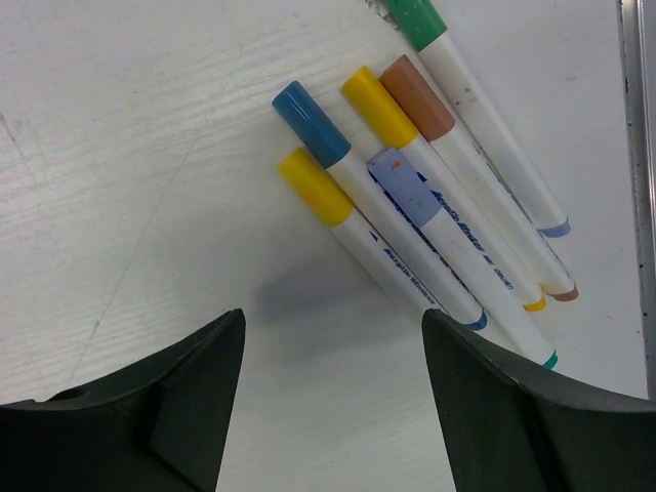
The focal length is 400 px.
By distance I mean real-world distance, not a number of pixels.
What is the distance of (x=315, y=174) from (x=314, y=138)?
0.013 m

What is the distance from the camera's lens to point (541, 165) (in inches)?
6.43

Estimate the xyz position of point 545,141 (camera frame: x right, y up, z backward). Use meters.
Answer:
(0.084, 0.045, -0.161)

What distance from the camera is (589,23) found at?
0.152 m

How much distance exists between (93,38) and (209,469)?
0.140 meters

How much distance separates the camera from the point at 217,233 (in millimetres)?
155

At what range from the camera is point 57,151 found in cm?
14.0

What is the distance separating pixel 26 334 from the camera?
0.156m

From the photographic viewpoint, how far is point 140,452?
71 millimetres

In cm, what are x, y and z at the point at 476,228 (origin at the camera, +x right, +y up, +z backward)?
(5.5, 1.0, -15.9)

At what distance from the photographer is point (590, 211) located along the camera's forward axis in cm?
17.2

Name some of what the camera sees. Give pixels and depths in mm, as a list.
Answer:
- yellow cap (377, 106): 142 mm
- brown-orange cap (415, 97): 143 mm
- blue cap (310, 123): 140 mm
- fitted green cap (415, 18): 137 mm

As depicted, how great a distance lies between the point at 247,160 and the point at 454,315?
0.104m

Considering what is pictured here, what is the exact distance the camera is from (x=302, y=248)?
161mm

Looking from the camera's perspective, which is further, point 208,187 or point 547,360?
point 547,360

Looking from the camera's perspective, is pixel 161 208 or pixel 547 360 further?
pixel 547 360

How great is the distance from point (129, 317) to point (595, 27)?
214 mm

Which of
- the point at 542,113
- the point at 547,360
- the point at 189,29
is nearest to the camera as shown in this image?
the point at 189,29
